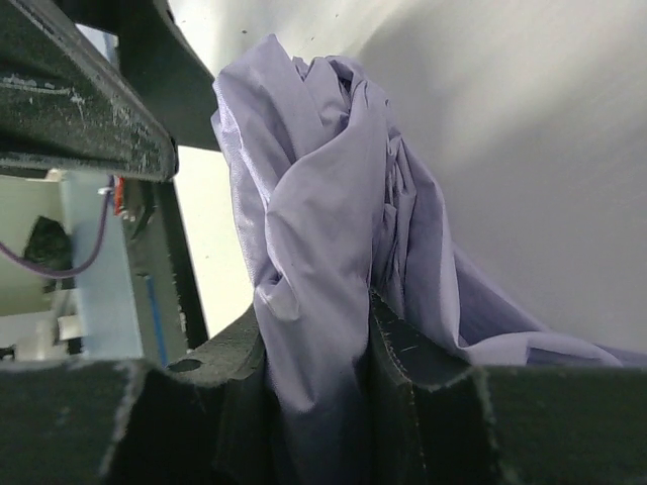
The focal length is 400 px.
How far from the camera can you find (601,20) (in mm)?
107

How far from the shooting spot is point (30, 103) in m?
0.121

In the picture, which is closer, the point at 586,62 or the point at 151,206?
the point at 586,62

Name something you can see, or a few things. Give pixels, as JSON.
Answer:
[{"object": "cable", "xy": [61, 274]}]

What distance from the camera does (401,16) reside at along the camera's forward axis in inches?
6.19

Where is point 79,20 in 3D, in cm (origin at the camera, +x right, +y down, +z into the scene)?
(-10.7, -9.7, 17.5)

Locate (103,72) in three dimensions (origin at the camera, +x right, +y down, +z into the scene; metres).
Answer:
(-0.066, -0.051, 0.119)

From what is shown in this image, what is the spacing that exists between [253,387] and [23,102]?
0.116 metres

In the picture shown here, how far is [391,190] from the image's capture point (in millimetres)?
139

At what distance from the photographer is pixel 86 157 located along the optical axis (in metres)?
0.127

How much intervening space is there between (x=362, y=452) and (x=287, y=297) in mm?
45

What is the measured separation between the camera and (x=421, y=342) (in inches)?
3.46

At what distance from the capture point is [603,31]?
0.351 ft

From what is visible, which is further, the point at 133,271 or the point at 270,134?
the point at 133,271

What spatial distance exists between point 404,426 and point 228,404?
24 mm

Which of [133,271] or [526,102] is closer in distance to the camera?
[526,102]

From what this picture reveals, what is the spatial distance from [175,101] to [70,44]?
0.339 feet

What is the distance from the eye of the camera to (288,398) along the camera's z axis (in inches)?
3.45
